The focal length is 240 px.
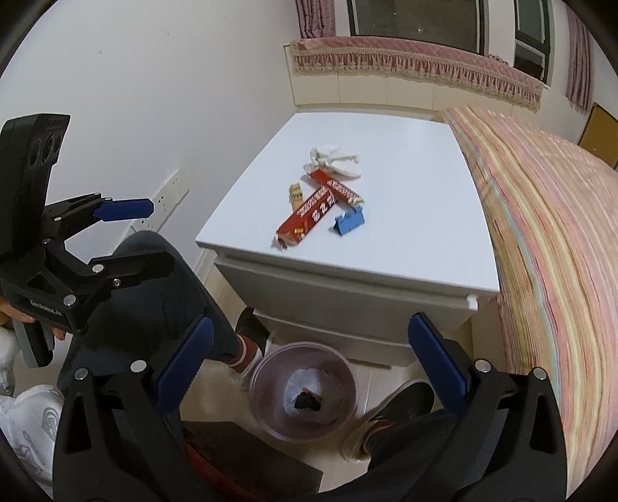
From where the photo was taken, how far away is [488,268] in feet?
0.630

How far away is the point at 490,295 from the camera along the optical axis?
18.6cm

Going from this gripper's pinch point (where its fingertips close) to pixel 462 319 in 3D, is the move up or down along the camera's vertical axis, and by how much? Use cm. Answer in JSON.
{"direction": "down", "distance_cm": 4.9}

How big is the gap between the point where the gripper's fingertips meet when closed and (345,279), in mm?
133

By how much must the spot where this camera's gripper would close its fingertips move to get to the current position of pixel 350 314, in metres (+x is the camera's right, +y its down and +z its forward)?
(0.055, 0.051, 0.185)

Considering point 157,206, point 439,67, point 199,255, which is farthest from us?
point 439,67

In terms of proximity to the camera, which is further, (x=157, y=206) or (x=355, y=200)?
(x=157, y=206)

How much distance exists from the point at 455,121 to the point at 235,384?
114.3 cm

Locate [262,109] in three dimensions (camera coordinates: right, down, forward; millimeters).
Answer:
(-255, -770, 1113)

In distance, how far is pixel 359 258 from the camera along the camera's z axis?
0.734 ft

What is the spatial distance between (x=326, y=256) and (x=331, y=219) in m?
0.051

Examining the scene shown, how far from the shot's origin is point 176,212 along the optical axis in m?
0.674

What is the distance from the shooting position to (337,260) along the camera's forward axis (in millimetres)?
226

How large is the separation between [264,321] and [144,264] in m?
0.384

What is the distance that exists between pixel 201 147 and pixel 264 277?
682 millimetres

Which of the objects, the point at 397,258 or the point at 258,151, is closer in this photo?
the point at 397,258

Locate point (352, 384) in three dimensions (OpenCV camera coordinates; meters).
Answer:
(0.083, 0.256, 0.401)

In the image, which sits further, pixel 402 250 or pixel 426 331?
pixel 402 250

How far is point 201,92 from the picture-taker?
25.69 inches

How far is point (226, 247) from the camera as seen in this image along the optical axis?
0.857 feet

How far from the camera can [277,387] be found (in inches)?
20.19

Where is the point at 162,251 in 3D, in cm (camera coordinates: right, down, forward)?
(-8.6, 0.0, 12.1)

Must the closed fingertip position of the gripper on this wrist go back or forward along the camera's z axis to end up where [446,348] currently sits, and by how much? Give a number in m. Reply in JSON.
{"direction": "back", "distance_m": 0.056}

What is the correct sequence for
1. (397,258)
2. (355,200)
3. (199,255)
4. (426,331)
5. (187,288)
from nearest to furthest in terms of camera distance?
(426,331), (397,258), (355,200), (187,288), (199,255)

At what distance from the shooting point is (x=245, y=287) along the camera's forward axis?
34.7cm

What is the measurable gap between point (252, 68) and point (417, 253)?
1219 millimetres

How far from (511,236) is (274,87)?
1.427 m
